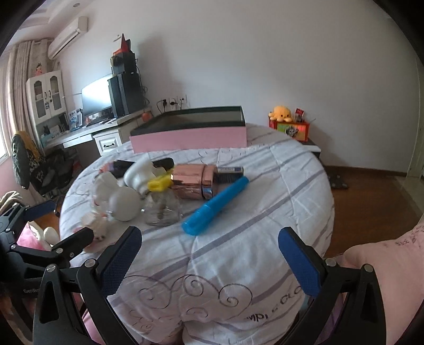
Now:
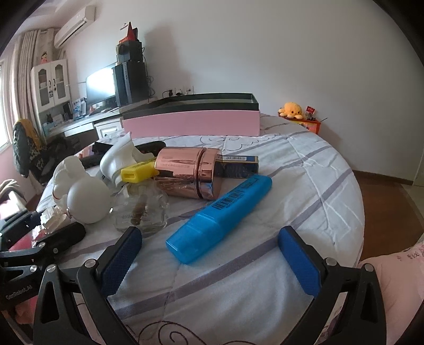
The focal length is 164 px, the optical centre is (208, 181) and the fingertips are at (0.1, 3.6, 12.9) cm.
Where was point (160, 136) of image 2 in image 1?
[164, 150]
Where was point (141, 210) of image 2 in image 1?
[163, 209]
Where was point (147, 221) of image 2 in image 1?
[168, 216]
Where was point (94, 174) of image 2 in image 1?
[120, 185]
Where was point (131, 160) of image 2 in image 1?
[151, 175]
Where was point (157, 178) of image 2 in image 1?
[173, 187]
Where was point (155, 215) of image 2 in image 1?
[173, 212]
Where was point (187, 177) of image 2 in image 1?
[194, 185]
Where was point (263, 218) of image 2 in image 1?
[245, 208]
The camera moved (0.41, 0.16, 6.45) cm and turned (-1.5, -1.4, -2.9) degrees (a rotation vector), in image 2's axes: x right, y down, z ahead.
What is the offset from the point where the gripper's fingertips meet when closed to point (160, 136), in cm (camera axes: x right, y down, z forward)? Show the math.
Match in image 1: (164, 150)
Lens distortion: small
Corrected for the turn = (164, 150) rotated by (1.5, 1.4, 2.9) degrees = (170, 144)
Disparity in x = 170 - 160 = 10 px
Pixels from centre = 170 - 208 = -38 px
Depth = (focal length * move right - pixels from centre * move ahead) / disparity = (164 * 0.41 - (-38) * 6.45) / 10 = (67.24 - (-245.1)) / 10 = 312.34 / 10 = 31.2 cm
Right of the camera ≈ -9.7 cm
Down from the camera ≈ -9.2 cm
From the fingertips = (right, down, depth) - fingertips = (-9.7, -9.2, 31.2) - (0.1, 3.6, 12.9) = (-9.8, -12.8, 18.3) cm
If I closed now, would that point be between the fingertips? no
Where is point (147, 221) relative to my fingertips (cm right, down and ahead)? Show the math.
Match in image 1: (168, 216)
Lens distortion: too large to triangulate
Estimated depth ≈ 11.5 cm
Right of the camera ≈ -4.6 cm
Down from the camera ≈ 3.0 cm
From the fingertips = (right, down, depth) - fingertips = (-4.6, 3.0, 11.5) - (0.1, 3.6, 12.9) = (-4.7, -0.6, -1.4) cm
If I closed now, would that point be between the fingertips? maybe
